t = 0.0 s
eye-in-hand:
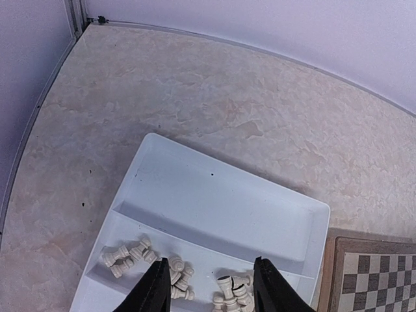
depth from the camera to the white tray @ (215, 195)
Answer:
294 millimetres
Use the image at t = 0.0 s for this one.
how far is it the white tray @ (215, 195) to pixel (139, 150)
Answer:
111 millimetres
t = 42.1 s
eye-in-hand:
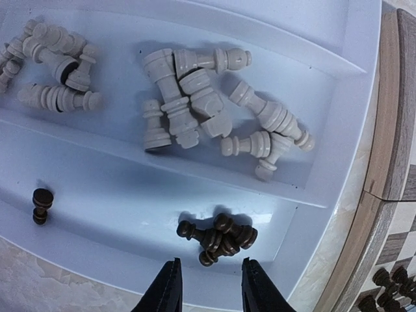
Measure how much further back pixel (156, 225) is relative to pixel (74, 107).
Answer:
27 millimetres
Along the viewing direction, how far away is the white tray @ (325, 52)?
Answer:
101 millimetres
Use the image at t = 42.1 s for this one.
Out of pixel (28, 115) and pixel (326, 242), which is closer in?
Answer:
Pixel (28, 115)
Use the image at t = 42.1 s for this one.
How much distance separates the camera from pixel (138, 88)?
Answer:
128 millimetres
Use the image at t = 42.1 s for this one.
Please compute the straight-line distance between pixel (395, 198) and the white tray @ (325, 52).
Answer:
116 millimetres
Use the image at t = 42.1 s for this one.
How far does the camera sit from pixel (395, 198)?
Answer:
126 millimetres
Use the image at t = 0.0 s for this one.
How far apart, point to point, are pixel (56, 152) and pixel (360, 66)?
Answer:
647 millimetres
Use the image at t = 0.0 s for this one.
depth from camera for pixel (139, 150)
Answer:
265 millimetres
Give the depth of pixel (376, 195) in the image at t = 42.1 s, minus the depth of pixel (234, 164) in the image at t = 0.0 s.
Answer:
-184 millimetres
